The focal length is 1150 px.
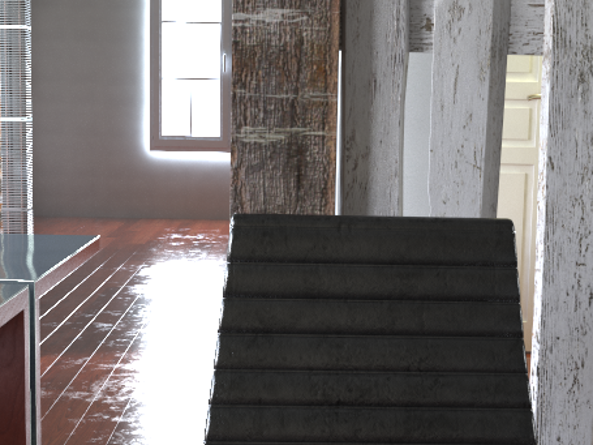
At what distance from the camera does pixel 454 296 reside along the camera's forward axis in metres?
1.67

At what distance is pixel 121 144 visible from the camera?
11.7 meters

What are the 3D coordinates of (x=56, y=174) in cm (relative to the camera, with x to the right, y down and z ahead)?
(-241, -48, 1174)

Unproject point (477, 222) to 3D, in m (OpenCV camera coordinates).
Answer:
(0.27, 0.00, 1.68)

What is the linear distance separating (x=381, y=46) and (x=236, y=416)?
2.31ft

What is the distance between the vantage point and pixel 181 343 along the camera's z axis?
5.69 meters

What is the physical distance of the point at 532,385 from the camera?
2.05m

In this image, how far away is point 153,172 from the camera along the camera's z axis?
11745mm

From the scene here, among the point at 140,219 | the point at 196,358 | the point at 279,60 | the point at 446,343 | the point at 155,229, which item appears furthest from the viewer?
the point at 140,219

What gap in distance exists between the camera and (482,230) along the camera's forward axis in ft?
5.51

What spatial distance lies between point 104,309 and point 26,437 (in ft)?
10.9

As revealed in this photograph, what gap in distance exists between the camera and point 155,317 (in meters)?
6.37

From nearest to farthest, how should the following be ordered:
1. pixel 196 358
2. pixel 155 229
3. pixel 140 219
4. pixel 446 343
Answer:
1. pixel 446 343
2. pixel 196 358
3. pixel 155 229
4. pixel 140 219

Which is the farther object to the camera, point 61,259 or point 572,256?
point 61,259

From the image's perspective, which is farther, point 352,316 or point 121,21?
point 121,21

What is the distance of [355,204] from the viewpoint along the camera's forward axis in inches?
78.9

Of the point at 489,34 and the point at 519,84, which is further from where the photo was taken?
the point at 519,84

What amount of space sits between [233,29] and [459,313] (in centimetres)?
62

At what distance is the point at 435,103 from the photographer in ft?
6.53

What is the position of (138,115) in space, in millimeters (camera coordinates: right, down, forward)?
(-1580, -1070, 11681)

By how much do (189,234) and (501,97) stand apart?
28.0 ft

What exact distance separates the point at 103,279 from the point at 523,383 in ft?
20.5

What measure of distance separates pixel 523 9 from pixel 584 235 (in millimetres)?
406
